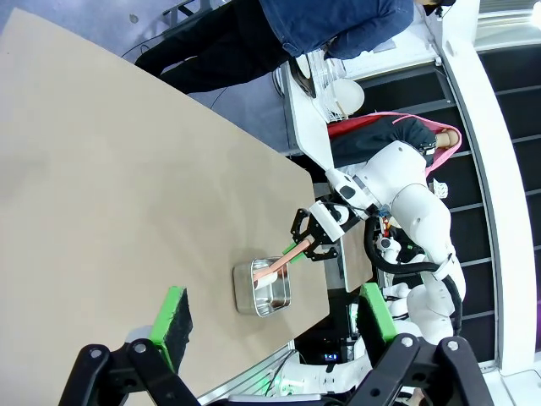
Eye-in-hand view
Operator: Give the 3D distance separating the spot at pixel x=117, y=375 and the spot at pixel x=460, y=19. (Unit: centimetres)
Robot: 517.0 cm
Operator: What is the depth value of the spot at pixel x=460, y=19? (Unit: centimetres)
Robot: 331.1 cm
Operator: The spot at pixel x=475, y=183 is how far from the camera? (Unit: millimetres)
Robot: 4012 mm
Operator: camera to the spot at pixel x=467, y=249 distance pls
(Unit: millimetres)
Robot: 4006 mm
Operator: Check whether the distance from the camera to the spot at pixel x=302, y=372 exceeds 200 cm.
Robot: No
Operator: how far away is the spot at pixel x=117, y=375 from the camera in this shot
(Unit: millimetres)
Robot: 98 mm
